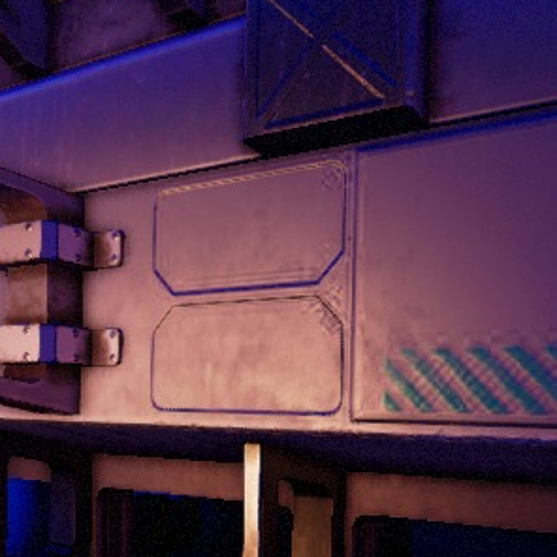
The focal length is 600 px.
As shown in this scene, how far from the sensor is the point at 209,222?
1635mm

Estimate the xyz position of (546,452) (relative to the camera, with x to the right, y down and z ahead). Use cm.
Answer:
(55, 35, 113)

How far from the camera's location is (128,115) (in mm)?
1837

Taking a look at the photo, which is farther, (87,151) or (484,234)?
(87,151)

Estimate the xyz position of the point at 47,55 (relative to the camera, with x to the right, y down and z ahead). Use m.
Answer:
(-0.73, -0.70, 2.34)

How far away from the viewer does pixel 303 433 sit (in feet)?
4.51

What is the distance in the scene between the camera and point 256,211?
156 centimetres

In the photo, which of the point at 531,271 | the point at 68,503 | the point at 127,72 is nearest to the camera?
the point at 531,271

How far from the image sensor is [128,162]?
1.81 m

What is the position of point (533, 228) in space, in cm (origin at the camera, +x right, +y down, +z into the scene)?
(50, -10, 117)

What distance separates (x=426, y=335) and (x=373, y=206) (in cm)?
32

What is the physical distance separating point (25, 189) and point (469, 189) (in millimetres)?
1150

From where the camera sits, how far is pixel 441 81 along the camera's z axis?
133cm

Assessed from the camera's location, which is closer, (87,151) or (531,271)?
(531,271)

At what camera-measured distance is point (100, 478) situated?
8.06 ft

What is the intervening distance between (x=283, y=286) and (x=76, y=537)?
5.21 feet

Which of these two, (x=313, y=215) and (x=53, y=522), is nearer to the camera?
(x=313, y=215)

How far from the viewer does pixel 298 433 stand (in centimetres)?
138

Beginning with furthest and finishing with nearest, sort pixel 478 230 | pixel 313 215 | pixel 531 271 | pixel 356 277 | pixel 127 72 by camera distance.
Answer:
pixel 127 72 > pixel 313 215 > pixel 356 277 > pixel 478 230 > pixel 531 271

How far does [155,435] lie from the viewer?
176 centimetres

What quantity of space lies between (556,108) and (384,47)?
36cm

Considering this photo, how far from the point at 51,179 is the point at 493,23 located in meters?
1.31

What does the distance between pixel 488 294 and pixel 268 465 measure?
30.7 inches
